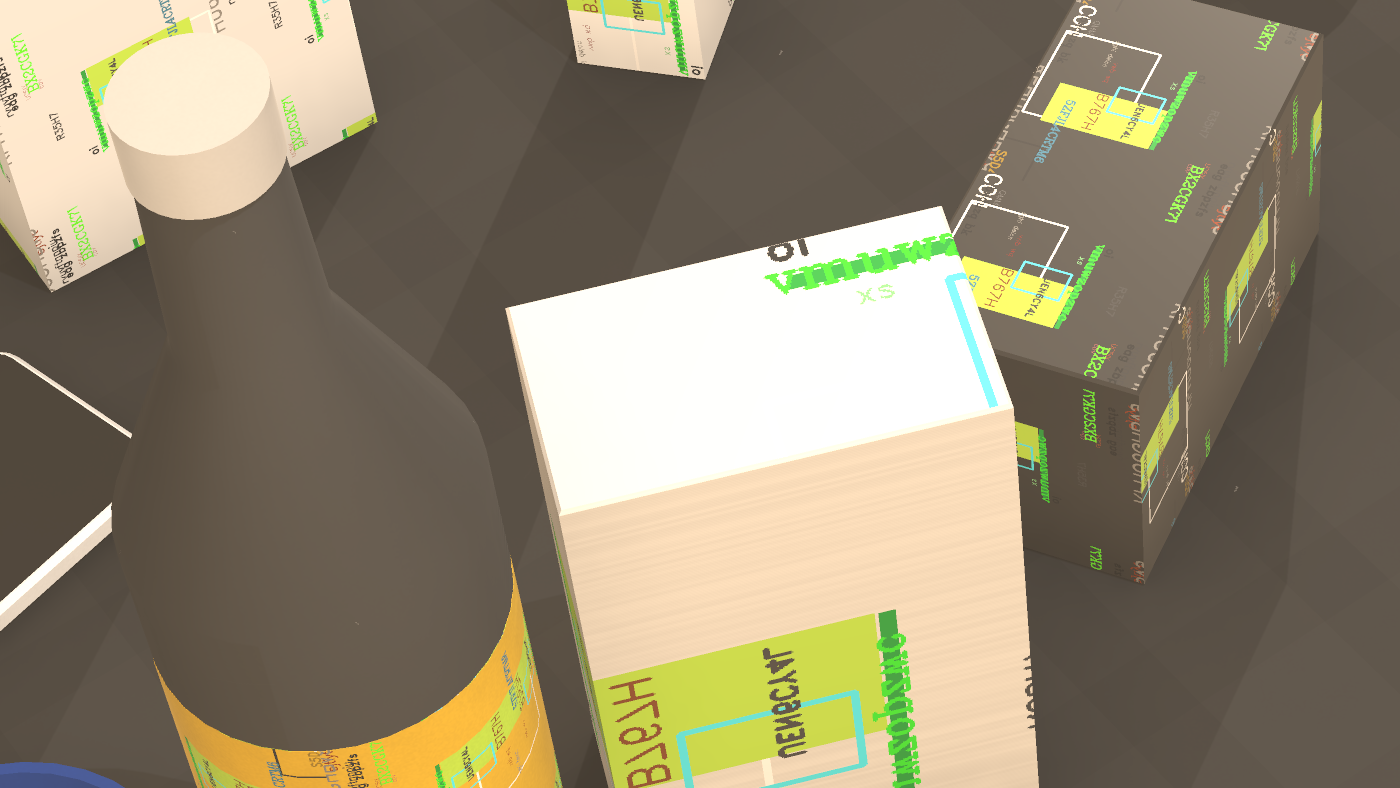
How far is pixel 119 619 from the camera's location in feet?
3.430

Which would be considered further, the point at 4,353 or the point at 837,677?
the point at 4,353

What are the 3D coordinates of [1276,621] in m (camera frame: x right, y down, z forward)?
(0.140, 0.055, 1.010)

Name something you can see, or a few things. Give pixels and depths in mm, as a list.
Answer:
- bottle [301, 482]: 786 mm

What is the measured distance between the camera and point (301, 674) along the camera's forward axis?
0.809 metres

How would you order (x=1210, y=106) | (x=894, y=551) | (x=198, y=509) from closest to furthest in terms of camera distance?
1. (x=198, y=509)
2. (x=894, y=551)
3. (x=1210, y=106)

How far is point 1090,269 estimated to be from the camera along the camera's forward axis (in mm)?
988

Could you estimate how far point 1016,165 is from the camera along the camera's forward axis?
1.012 metres

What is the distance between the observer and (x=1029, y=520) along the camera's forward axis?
1.021 meters

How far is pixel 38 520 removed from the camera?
105.8 cm

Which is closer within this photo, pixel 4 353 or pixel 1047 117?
pixel 1047 117

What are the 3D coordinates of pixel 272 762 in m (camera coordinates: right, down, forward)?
(-0.086, 0.074, 0.835)

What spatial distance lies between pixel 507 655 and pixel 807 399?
0.269ft

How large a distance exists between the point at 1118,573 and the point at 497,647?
9.05 inches

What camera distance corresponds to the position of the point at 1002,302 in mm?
984

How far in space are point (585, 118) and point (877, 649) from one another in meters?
0.274

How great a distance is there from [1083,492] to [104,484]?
0.253 m

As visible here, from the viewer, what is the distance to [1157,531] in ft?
3.336
